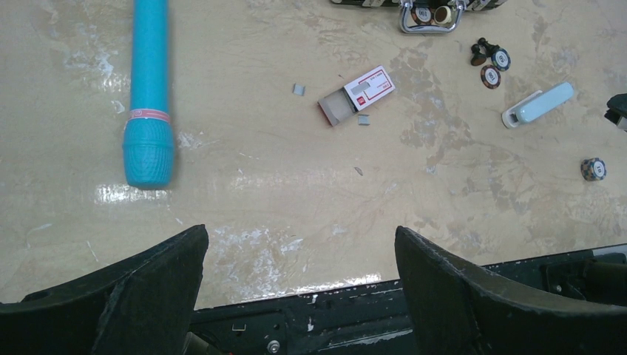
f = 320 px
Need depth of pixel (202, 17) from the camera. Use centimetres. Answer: 35.9 centimetres
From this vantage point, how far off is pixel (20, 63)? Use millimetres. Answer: 297 millimetres
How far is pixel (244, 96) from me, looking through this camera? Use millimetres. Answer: 365 millimetres
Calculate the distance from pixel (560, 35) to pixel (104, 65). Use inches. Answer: 28.6 inches
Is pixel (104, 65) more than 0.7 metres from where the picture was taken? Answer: nope
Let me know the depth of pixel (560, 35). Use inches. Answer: 22.7 inches
